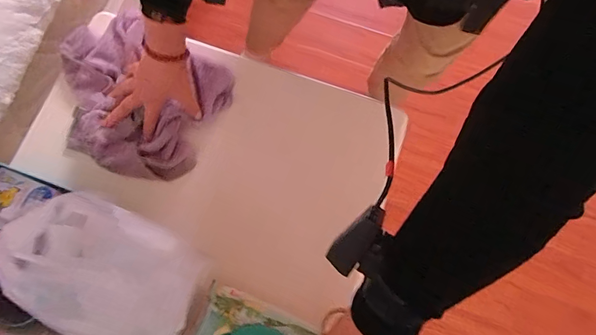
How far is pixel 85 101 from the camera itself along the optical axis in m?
0.55

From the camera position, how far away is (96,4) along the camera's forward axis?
30.44 inches

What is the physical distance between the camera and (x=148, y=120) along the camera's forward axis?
52.6 centimetres

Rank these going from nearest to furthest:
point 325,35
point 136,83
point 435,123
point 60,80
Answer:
point 136,83 < point 60,80 < point 435,123 < point 325,35

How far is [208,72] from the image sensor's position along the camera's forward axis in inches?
22.02

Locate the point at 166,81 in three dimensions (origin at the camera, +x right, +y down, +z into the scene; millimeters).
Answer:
(-186, -122, 516)

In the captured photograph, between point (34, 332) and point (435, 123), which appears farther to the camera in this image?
point (435, 123)

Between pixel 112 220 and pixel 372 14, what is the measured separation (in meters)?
0.85

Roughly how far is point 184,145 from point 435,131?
24.00 inches

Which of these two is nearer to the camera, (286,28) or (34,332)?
(34,332)

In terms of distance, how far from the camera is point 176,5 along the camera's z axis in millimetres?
434

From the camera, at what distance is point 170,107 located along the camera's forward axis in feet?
1.73

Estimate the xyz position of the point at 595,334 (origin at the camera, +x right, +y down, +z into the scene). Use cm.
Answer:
(77.6, 43.5, 103.5)

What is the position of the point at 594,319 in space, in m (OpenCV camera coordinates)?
(0.788, 0.401, 1.052)

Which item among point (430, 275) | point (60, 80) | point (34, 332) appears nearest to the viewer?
point (430, 275)

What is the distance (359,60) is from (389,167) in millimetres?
726

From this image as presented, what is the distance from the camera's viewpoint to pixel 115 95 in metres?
0.54

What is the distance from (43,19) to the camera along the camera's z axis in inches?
23.46

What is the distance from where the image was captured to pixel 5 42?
553 millimetres

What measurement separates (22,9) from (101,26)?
11.5 cm

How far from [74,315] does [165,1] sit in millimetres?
349

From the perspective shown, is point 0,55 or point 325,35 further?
point 325,35

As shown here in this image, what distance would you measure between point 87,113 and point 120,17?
0.619 ft
